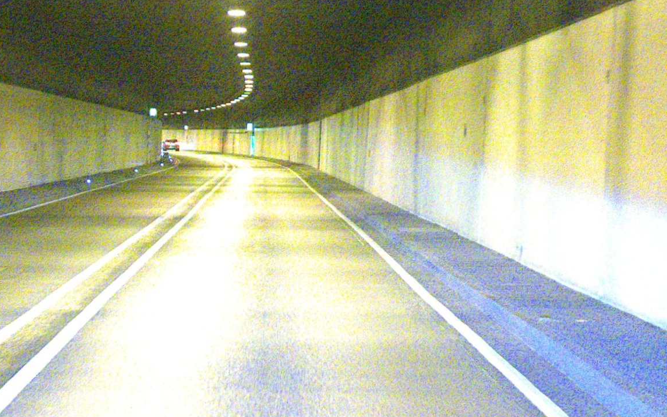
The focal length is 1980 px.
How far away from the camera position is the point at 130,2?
1835 inches

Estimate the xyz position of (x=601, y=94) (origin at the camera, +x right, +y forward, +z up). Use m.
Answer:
(2.59, 19.08, 1.10)

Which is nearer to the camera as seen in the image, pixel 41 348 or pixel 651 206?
pixel 41 348

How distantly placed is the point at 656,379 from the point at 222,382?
9.33ft

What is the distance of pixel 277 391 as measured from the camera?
12.6 meters

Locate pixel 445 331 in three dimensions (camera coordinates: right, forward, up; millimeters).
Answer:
(965, 17024, -1050)

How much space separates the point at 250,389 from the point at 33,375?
166cm

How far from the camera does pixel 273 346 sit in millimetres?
15497

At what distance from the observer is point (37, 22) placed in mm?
51629

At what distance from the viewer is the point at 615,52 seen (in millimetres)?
18240

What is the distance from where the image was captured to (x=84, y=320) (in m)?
17.4

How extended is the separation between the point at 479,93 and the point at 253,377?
697 inches

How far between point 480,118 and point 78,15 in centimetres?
2391

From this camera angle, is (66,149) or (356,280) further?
(66,149)

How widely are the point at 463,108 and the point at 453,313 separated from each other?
49.1 ft

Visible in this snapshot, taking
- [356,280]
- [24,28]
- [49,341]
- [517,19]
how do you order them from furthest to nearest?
[24,28], [517,19], [356,280], [49,341]

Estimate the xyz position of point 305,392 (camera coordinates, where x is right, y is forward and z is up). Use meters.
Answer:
(-0.18, 12.58, -1.16)

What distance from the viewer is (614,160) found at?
18.1 meters

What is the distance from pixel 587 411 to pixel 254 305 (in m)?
7.70

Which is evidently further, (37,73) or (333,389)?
(37,73)

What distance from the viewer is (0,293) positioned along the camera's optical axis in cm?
2012

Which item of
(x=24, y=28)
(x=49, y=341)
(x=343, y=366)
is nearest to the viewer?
(x=343, y=366)

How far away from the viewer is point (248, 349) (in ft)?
50.0
